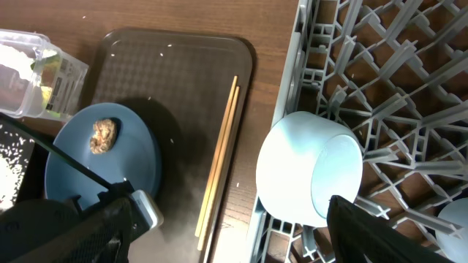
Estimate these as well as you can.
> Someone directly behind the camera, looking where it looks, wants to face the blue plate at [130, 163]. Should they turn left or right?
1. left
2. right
1
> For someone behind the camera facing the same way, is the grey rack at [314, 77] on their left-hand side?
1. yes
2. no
2
